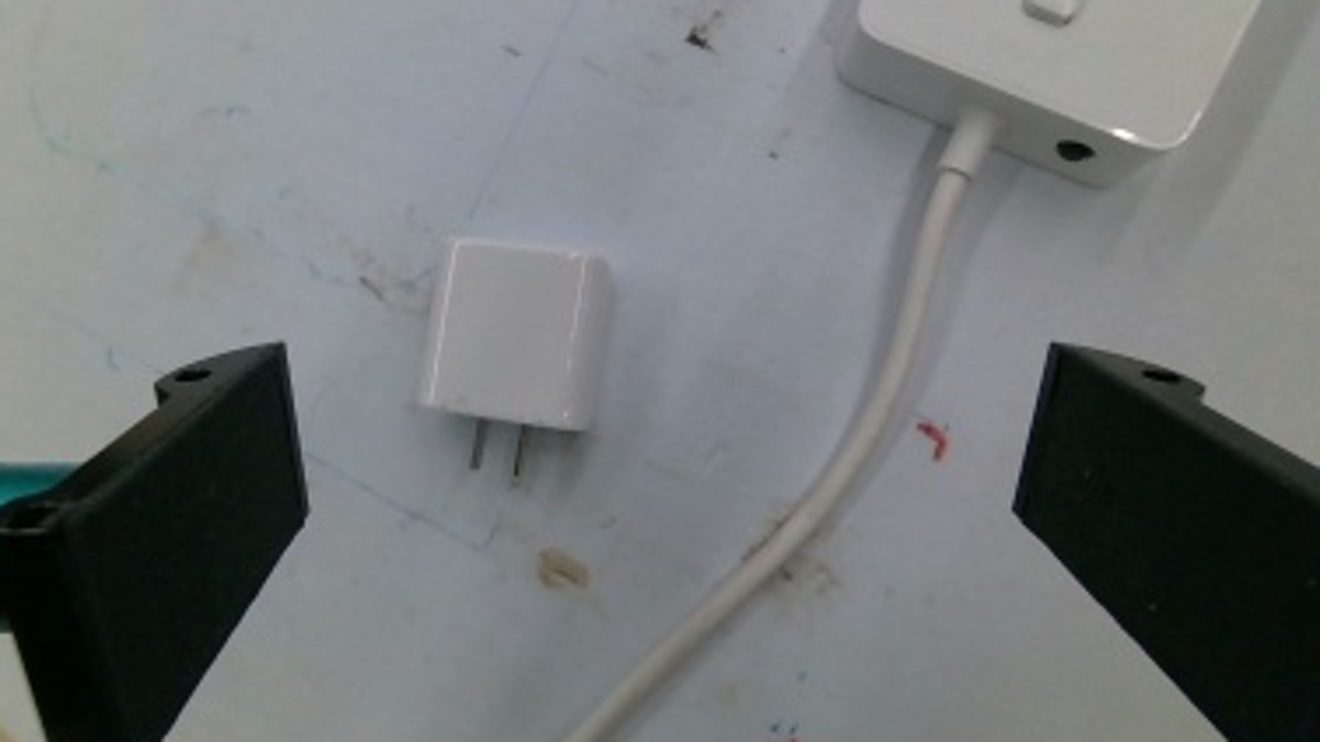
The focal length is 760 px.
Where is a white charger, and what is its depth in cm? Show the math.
Position in the image: (519, 334)
Endpoints: (429, 345), (599, 370)
Span in pixels = √((599 − 429)² + (370 − 345)²) = 172 px
Physical span ≈ 4.8 cm
Distance from the camera = focal length × physical span ÷ span in pixels = 760 × 4.8 ÷ 172 = 21.2 cm
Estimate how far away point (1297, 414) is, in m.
0.199
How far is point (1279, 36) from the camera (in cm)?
20.6
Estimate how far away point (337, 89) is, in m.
0.245
